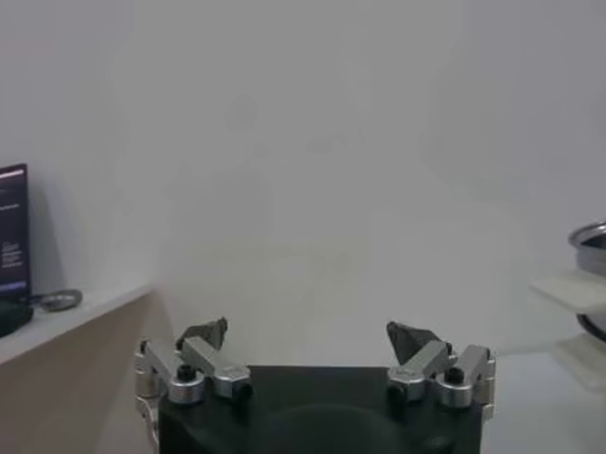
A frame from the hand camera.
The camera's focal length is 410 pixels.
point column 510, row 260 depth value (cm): 64.5
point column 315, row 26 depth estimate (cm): 66.1
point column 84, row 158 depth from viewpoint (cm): 73.4
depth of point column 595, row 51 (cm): 60.8
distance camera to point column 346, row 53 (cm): 65.7
